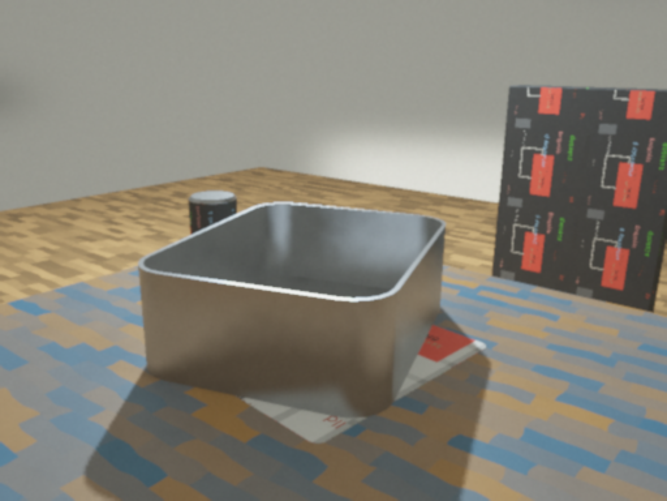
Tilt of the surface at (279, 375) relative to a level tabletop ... 90 deg
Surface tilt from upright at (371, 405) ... 0 deg
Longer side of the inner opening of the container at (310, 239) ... 0.311m
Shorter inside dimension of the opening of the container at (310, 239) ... 0.251m
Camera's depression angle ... 17 deg
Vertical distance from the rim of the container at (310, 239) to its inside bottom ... 0.106m
